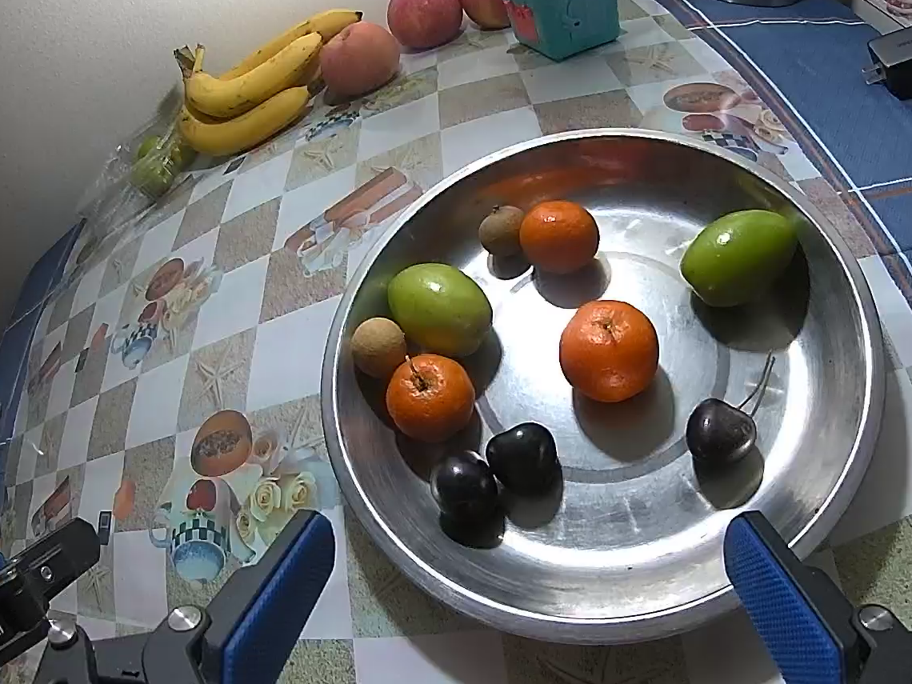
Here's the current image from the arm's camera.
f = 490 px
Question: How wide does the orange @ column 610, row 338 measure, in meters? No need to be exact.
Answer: 0.04 m.

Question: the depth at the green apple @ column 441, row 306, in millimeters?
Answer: 205 mm.

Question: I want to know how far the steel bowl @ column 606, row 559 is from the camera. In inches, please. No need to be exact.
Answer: 7 in.

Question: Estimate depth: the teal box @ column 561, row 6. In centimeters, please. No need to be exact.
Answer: 29 cm.

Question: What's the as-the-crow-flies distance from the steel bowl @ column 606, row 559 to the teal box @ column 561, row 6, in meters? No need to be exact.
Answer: 0.36 m.

